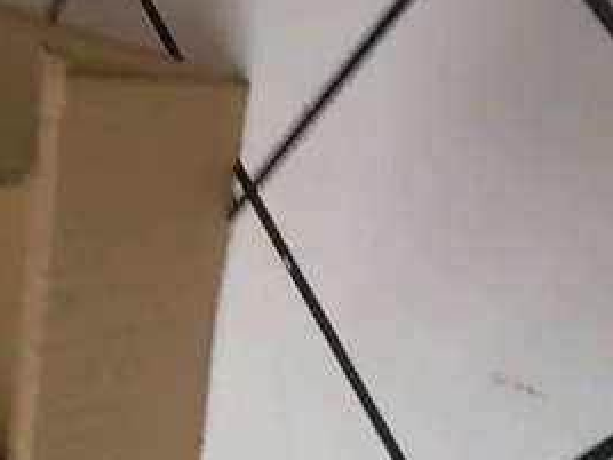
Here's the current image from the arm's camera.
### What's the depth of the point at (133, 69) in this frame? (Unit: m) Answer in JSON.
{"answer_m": 0.207}

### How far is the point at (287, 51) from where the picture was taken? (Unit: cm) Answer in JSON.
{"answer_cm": 22.0}

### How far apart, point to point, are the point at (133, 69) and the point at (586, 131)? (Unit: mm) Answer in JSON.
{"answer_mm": 102}

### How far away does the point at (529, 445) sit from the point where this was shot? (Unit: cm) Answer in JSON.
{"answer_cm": 17.6}

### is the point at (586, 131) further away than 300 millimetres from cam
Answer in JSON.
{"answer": false}

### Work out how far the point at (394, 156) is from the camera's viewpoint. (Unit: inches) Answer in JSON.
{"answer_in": 7.7}

